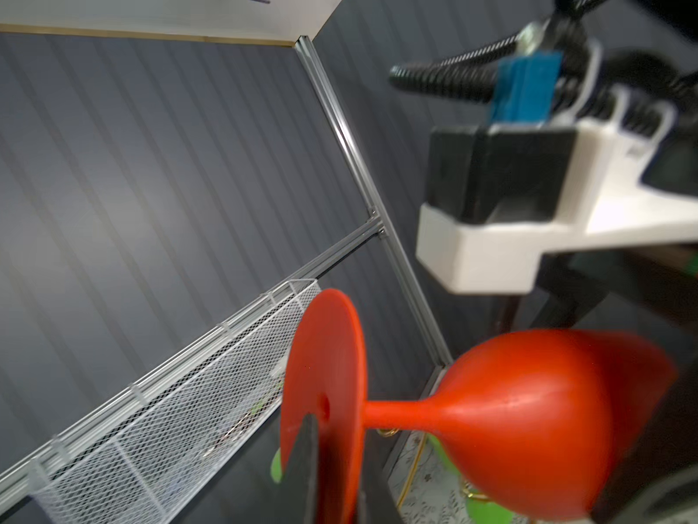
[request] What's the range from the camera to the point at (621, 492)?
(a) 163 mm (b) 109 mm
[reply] b
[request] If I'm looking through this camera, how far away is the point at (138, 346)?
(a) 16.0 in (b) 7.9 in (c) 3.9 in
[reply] a
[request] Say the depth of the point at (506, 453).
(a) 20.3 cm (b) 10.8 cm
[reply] b
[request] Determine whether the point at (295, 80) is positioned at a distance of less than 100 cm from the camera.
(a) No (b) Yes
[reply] b
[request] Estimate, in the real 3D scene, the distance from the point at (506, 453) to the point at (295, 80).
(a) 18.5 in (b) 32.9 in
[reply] b
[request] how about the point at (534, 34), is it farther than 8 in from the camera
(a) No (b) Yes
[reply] a
